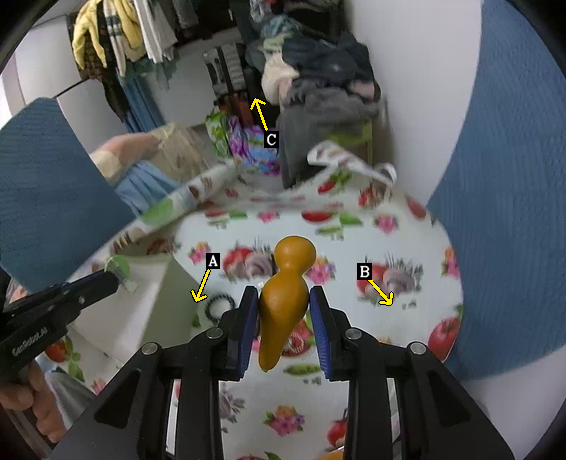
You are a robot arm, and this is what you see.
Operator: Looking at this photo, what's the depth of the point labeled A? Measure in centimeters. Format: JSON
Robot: {"value_cm": 34.5}
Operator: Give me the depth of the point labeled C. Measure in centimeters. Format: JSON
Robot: {"value_cm": 129.0}
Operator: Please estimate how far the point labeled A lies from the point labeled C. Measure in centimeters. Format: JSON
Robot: {"value_cm": 141.9}
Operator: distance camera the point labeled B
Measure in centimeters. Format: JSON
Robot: {"value_cm": 30.0}
